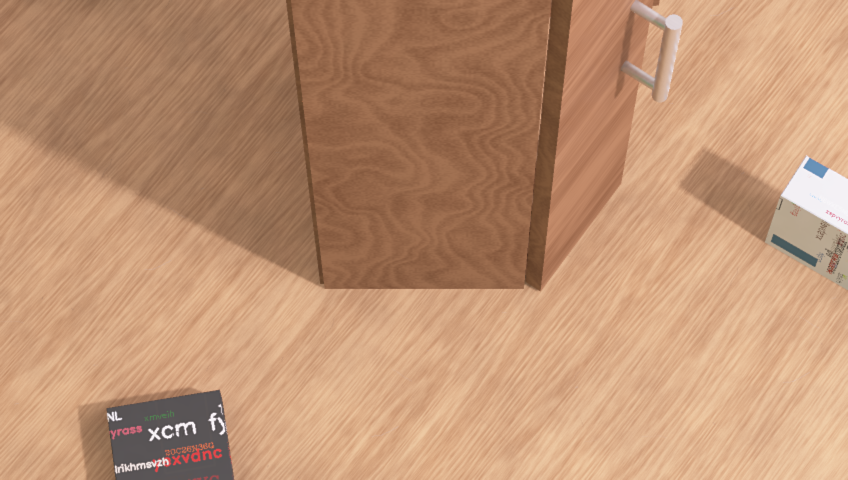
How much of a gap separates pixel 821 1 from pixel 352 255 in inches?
17.69

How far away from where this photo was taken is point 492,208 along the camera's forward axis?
1723 mm

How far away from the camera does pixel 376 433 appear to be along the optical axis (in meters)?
1.827

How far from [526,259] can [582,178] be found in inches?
3.57

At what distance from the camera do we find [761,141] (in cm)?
191.5

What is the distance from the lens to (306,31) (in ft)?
4.824

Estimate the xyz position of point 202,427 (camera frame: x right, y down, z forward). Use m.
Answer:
(-0.162, 0.138, 1.801)

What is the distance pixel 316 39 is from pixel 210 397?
0.416 m

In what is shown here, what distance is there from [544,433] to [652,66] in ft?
1.038

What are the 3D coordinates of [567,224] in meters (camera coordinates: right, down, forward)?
(0.105, -0.011, 1.805)

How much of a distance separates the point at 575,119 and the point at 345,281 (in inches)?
12.02

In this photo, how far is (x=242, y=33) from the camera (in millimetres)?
1952

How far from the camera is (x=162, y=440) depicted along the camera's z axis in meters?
1.797

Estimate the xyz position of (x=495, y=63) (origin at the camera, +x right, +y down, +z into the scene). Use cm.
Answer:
(4.4, -10.9, 151.0)

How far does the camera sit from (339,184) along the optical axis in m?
1.684

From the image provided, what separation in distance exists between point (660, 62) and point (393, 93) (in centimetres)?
18.3

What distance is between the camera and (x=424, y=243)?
1.784m

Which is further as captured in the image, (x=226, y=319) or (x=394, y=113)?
(x=226, y=319)

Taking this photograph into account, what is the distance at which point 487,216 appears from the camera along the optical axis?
1.736m
